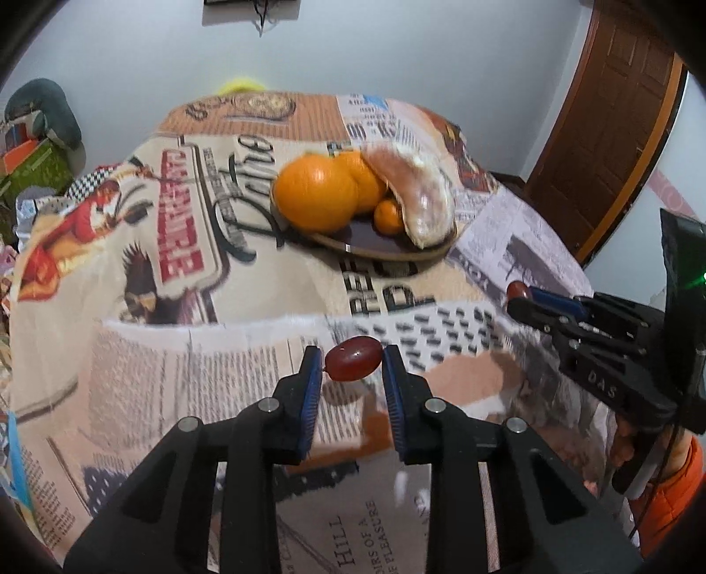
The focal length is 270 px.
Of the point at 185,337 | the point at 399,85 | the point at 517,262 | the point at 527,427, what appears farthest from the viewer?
the point at 399,85

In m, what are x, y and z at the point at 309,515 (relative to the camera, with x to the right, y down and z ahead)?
(-0.024, 0.124, 0.106)

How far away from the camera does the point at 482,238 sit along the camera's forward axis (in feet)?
0.950

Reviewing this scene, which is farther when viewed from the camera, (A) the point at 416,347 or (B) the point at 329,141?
(B) the point at 329,141

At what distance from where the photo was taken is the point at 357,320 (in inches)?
7.68

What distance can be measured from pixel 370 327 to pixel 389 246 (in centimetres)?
7.9

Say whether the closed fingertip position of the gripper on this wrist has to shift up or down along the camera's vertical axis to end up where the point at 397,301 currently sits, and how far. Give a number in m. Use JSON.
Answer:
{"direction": "up", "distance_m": 0.022}

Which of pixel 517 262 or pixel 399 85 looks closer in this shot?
pixel 517 262

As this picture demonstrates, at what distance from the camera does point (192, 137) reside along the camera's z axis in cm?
32.0

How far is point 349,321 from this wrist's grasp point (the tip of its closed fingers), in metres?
0.063

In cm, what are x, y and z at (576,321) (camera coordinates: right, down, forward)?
(16.2, 2.6, 14.7)

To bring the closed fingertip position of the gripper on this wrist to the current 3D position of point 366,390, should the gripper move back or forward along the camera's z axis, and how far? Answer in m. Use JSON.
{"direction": "forward", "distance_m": 0.032}

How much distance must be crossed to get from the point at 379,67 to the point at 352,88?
0.178 meters

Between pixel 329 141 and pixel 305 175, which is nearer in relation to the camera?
pixel 305 175

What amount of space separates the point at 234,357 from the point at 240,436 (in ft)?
0.351

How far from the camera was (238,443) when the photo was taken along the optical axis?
5.9 centimetres

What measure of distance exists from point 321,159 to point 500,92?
1.786 m

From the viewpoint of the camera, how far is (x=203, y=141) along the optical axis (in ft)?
1.057

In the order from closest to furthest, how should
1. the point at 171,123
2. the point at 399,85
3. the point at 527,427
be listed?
1. the point at 527,427
2. the point at 171,123
3. the point at 399,85

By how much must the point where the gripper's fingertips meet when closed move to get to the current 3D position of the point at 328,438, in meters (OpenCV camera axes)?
(-0.015, 0.054, 0.009)

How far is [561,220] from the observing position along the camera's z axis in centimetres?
154.9

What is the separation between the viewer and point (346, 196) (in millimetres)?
191

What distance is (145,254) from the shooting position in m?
0.181

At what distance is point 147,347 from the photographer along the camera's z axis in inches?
5.69

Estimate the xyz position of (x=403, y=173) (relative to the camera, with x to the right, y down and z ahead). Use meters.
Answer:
(0.041, -0.094, 0.213)

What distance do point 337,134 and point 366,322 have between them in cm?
36.1

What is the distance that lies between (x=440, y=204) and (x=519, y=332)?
0.468 feet
